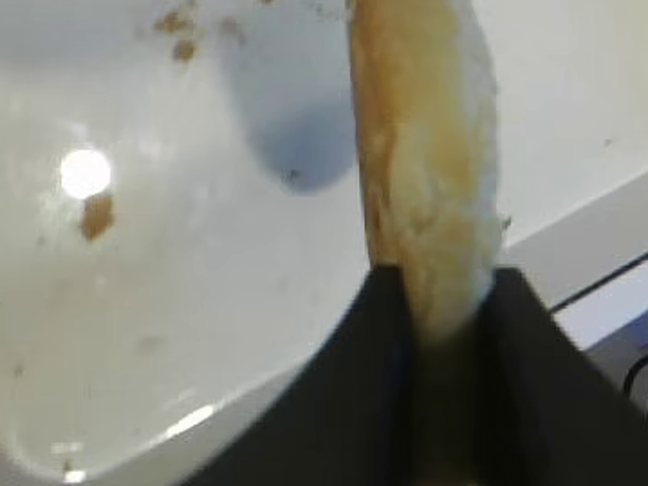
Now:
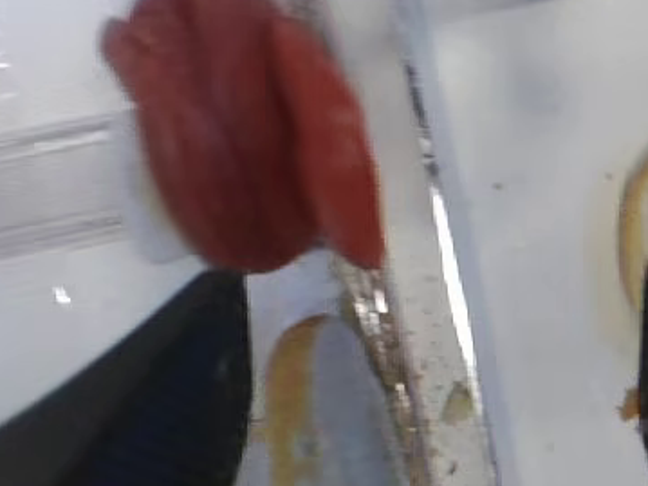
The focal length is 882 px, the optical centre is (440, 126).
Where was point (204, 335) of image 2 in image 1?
on the gripper
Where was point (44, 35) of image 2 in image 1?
out of view
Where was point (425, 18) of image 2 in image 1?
out of view
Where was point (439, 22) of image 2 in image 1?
out of view
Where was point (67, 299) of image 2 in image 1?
out of view
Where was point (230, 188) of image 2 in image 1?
out of view
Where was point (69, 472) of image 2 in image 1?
on the gripper
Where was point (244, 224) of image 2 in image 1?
out of view
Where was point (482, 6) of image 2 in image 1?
out of view
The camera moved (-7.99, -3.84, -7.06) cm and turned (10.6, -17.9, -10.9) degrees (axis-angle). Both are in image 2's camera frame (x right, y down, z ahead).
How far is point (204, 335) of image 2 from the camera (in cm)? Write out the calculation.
Same point in image 1: it moves with the camera, so can't triangulate
Depth by eye ≈ 10.0 cm
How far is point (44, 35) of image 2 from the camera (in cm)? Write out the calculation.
Same point in image 1: out of view, so can't triangulate
Depth by eye ≈ 26.1 cm
